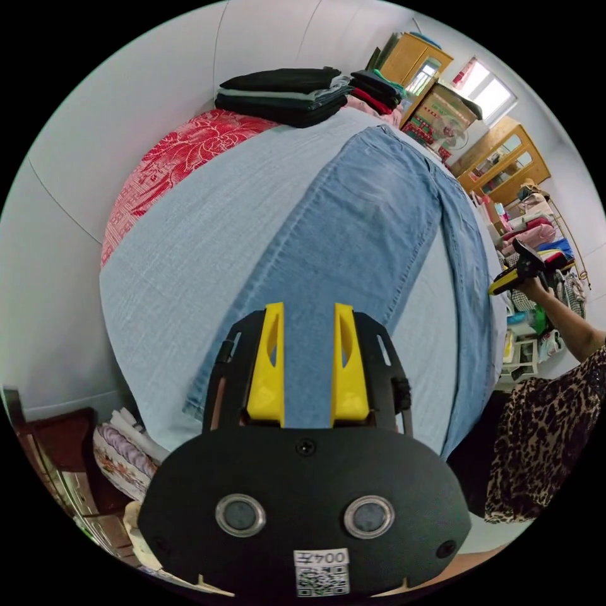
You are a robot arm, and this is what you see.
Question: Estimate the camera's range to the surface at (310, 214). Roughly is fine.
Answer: It's about 10 inches away.

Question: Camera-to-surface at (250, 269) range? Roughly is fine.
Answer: Approximately 9 inches.

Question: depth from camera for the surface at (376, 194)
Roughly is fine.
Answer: Looks like 12 inches.

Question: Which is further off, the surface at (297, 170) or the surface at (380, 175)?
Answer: That's the surface at (380, 175).

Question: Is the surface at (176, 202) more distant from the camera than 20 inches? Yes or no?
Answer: no

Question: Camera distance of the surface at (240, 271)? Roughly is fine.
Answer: Roughly 8 inches.

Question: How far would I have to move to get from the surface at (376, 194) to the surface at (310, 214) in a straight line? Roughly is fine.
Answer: Roughly 6 inches in a straight line.

